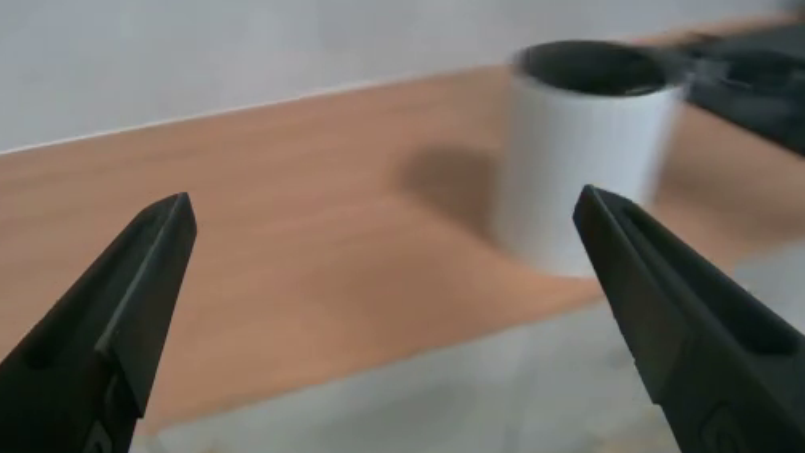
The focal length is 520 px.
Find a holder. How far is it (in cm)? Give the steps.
Location: (583, 152)
Edges: (508, 146), (658, 168)
Size in the image = √((658 - 508)² + (168 - 146)²) = 152 px
Physical size ≈ 13.8 cm
Distance from the camera = focal length × physical size / size in the image = 520 × 13.8 / 152 = 47.2 cm
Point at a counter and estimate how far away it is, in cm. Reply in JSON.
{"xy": [239, 256], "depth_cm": 60.2}
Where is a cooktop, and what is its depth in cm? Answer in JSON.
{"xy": [791, 80], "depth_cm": 93.7}
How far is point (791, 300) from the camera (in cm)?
75.2
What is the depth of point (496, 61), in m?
1.052
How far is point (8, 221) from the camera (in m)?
0.685
